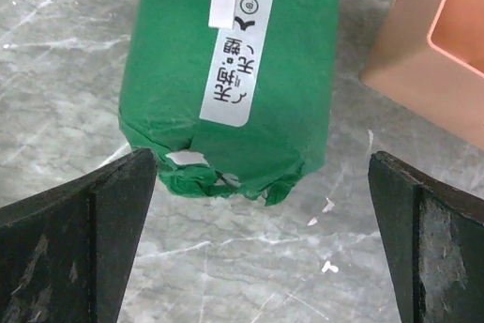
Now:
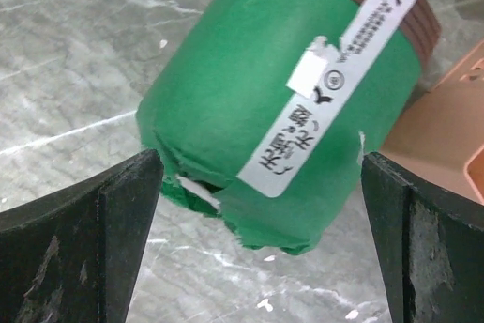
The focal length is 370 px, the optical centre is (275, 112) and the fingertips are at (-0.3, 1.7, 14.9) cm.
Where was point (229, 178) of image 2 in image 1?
[193, 123]
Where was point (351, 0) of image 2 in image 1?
out of view
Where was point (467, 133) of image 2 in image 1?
[424, 14]
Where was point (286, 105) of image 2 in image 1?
[216, 42]
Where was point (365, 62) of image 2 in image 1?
out of view
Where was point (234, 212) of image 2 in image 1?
[226, 162]
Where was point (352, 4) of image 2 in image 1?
out of view
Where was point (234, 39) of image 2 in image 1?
[154, 14]
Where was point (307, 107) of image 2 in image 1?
[236, 36]
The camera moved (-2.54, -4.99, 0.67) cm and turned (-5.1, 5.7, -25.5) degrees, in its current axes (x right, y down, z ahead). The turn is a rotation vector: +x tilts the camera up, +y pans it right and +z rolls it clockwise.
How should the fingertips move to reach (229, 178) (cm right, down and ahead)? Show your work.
In image 1: (193, 123)
Lens distortion: small
Without the rotation = (193, 123) rotated by (5.1, -5.7, 25.5) degrees = (165, 45)
Disparity in y = 45 - 178 = -133 px
Pixels from centre = 45 - 112 = -67 px
Depth = (focal length * move down - pixels from centre * move ahead) / disparity = (370 * (-4.99) - (-67) * 0.67) / (-133) = (-1846.3 - (-44.89)) / (-133) = -1801.41 / (-133) = 13.5 cm
Right of the camera = (x - centre x) * depth / focal length = (229 - 275) * 13.5 / 370 = -1.7 cm
Down from the camera = (y - centre y) * depth / focal length = (178 - 112) * 13.5 / 370 = 2.4 cm
From the fingertips = (right, down, depth) - fingertips = (-1.7, 2.4, 13.5) - (-0.3, 1.7, 14.9) = (-1.4, 0.7, -1.4) cm
Between the fingers? yes
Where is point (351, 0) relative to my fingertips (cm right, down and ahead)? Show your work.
In image 1: out of view, so can't triangulate
Depth by eye ~ 14.4 cm
Right of the camera = (x - centre x) * depth / focal length = (351 - 275) * 14.4 / 370 = 3.0 cm
Down from the camera = (y - centre y) * depth / focal length = (0 - 112) * 14.4 / 370 = -4.4 cm
From the fingertips = (right, down, depth) - fingertips = (3.0, -4.4, 14.4) - (-0.3, 1.7, 14.9) = (3.3, -6.1, -0.5) cm
Between the fingers? no
